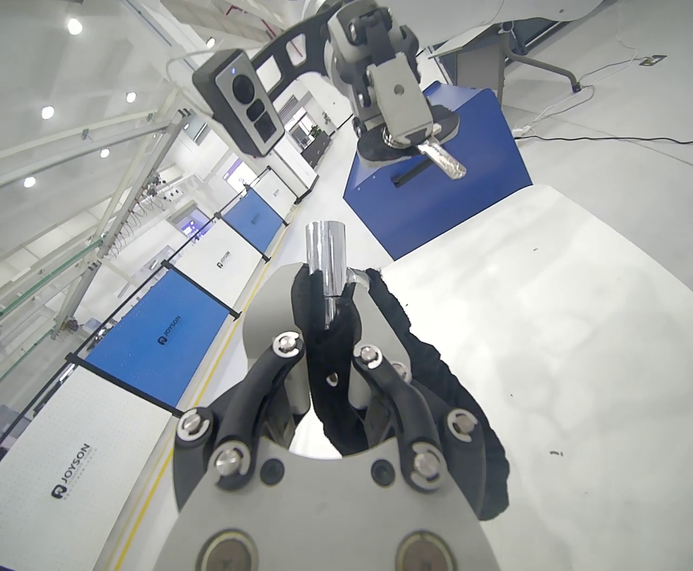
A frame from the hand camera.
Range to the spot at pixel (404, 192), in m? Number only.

0.684

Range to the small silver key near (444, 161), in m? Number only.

0.126

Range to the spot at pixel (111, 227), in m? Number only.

5.028

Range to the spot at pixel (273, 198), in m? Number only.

5.758

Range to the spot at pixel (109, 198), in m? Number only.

5.052

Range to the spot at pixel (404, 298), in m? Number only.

0.598

